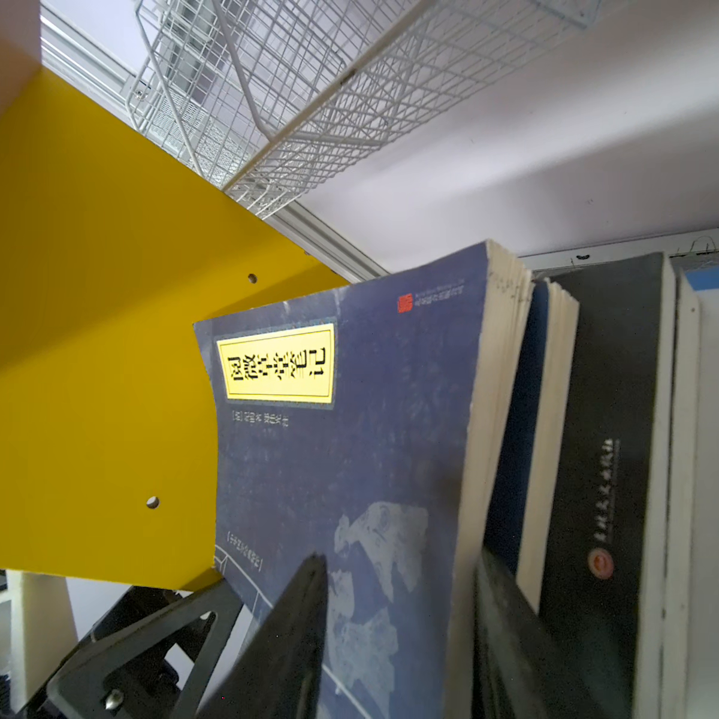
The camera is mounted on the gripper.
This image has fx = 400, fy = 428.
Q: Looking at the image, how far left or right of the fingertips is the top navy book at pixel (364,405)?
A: 10 mm left.
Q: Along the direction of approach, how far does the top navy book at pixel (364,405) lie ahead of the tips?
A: Around 54 mm.
